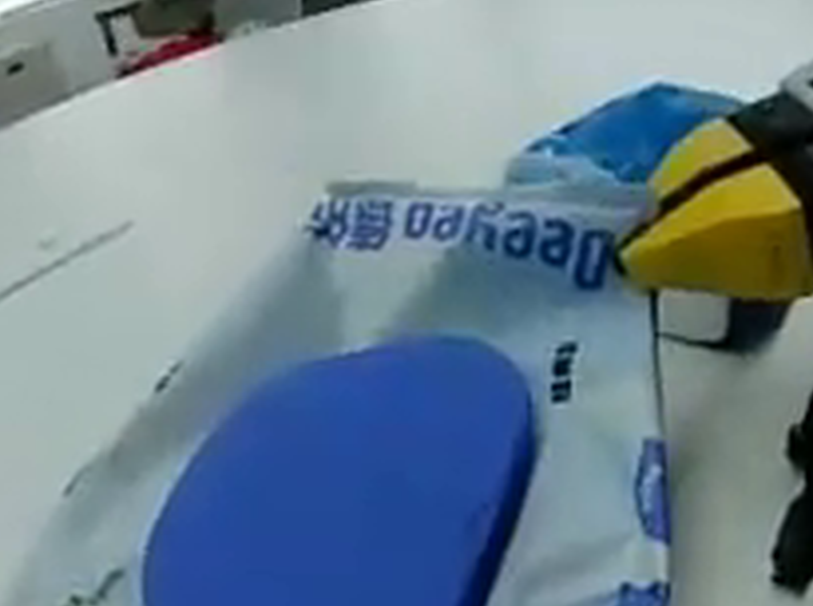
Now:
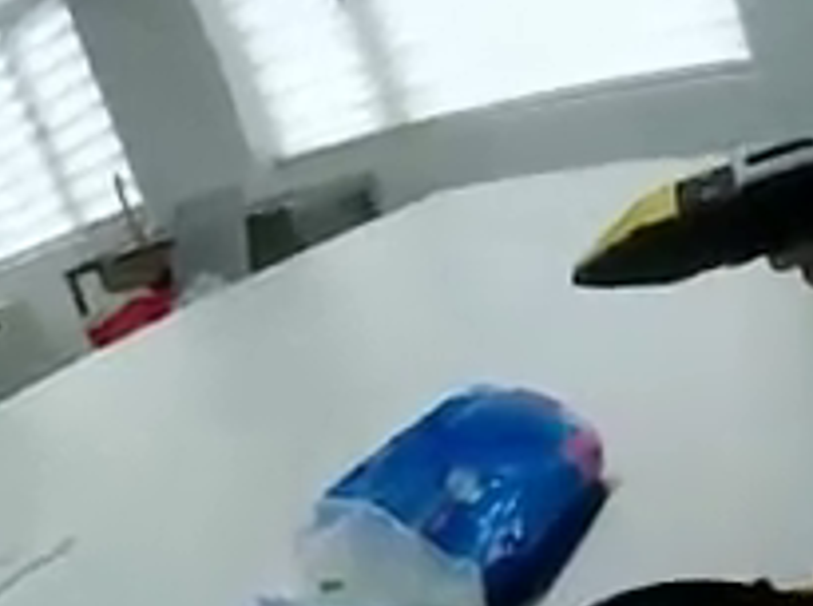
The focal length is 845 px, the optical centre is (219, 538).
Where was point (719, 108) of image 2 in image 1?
out of view
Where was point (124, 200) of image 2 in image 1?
out of view
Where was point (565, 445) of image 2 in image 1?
hidden
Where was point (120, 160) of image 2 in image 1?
out of view
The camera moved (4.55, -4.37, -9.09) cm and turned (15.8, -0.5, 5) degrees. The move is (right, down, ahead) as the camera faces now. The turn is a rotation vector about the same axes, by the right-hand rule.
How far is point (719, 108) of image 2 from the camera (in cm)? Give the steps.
Same point in image 1: out of view, so can't triangulate
Depth: about 162.5 cm
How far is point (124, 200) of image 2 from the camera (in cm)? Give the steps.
Same point in image 1: out of view, so can't triangulate
Depth: about 332.2 cm
